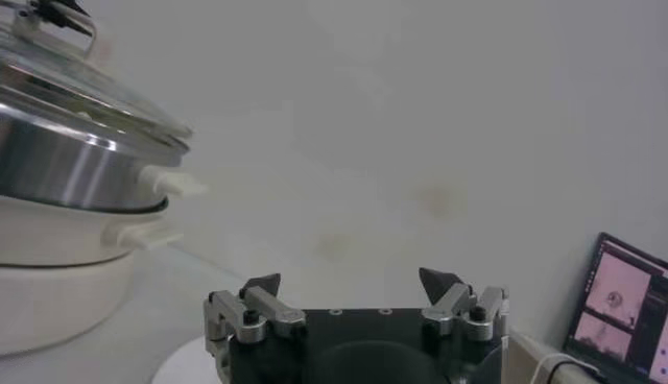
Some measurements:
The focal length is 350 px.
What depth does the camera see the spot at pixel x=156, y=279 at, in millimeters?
537 mm

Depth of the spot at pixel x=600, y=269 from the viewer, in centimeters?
68.2 cm

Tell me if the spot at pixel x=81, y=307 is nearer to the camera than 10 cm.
nope

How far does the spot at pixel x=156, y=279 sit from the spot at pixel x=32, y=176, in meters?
0.325 m

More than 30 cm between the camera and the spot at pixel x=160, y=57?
yep

